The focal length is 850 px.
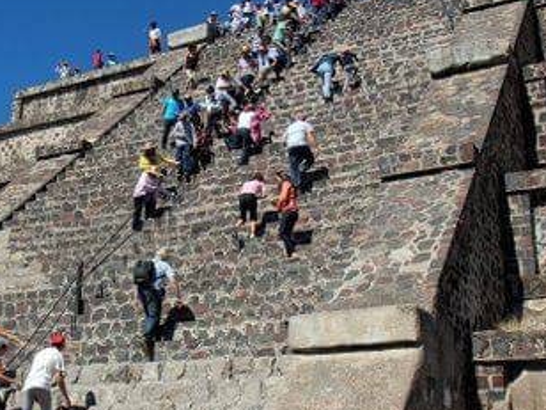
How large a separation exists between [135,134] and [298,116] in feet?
12.1

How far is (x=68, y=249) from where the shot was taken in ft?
41.9

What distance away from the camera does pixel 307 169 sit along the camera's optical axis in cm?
1247

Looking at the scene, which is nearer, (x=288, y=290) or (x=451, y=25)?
(x=288, y=290)

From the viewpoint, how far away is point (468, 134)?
9.25 m

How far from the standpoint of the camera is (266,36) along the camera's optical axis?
1898cm

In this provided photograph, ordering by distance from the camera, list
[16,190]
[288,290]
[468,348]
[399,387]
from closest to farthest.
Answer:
[399,387] → [468,348] → [288,290] → [16,190]

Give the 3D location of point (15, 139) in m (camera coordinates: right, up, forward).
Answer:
(-6.91, 1.76, 22.35)

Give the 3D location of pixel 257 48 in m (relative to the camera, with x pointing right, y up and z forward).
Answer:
(-0.33, 3.20, 17.58)

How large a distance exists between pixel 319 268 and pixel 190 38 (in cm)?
1235

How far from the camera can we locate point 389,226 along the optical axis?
26.3ft

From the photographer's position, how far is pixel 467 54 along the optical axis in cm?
1111

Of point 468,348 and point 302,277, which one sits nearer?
point 468,348

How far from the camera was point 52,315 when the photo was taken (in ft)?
36.2

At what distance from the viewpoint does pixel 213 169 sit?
45.2 feet

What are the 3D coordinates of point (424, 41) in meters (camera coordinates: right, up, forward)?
(2.76, 2.98, 15.88)

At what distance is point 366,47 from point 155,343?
870 cm

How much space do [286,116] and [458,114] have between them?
5431 mm

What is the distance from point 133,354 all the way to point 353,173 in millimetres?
4073

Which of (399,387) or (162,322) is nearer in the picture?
(399,387)

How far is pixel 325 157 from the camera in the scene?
12732 millimetres

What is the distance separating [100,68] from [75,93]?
1.01 metres

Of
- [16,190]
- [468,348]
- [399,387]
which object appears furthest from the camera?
[16,190]
